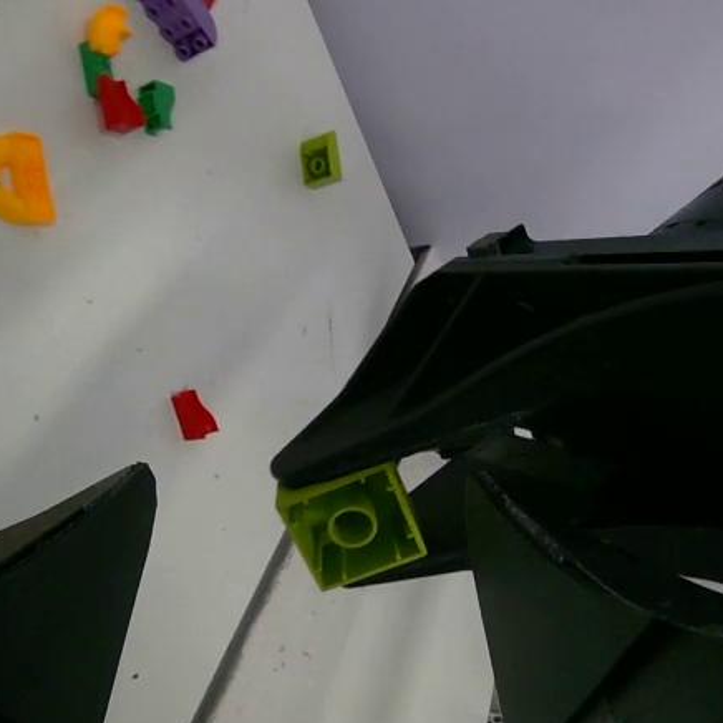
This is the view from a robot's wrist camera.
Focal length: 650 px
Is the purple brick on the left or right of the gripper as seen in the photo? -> left
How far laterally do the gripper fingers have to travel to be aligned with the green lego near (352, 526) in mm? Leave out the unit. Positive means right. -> 11
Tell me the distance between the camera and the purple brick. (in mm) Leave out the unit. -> 449
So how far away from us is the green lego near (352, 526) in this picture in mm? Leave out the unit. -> 175
